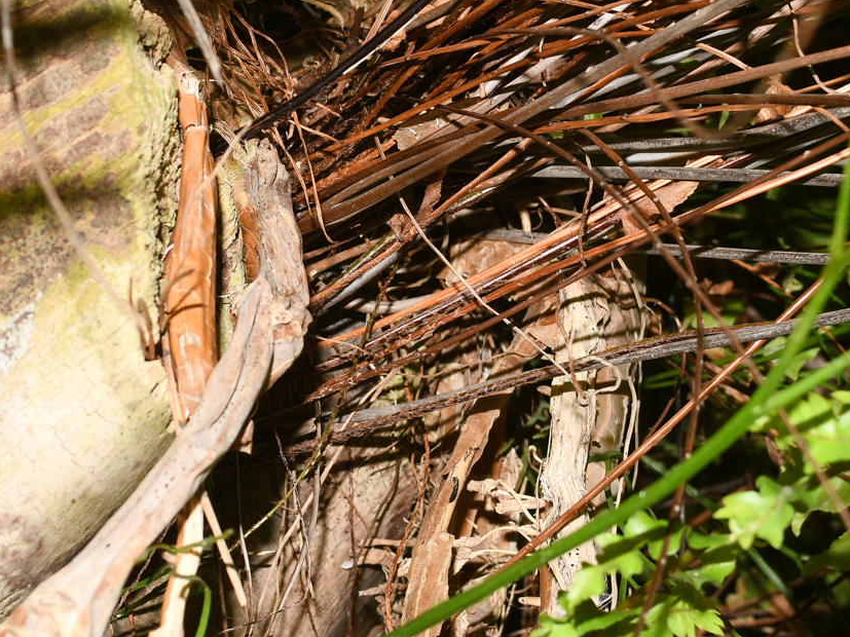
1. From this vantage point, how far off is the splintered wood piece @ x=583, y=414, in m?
0.337 m
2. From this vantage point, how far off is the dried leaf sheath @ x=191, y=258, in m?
0.261 m
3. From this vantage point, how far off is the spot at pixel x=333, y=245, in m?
0.323 m
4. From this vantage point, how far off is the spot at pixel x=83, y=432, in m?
0.243 m
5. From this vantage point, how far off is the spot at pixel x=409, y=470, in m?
0.360 m
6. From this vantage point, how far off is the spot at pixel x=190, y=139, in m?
0.276 m
